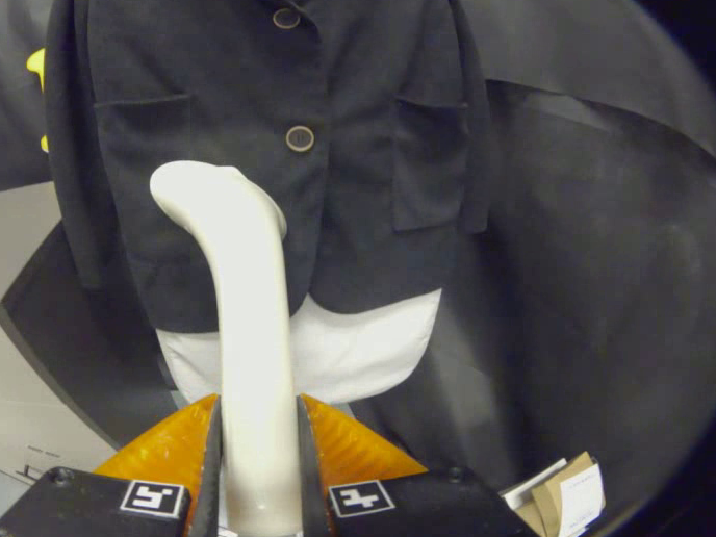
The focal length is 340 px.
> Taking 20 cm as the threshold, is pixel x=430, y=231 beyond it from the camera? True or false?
true
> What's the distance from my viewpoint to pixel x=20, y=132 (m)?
0.394 m
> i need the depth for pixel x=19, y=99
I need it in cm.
34.4 cm
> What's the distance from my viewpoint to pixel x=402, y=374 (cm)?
44.0 cm
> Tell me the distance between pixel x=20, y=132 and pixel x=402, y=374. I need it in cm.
96.1 cm
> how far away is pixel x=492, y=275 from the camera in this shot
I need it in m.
0.716 m
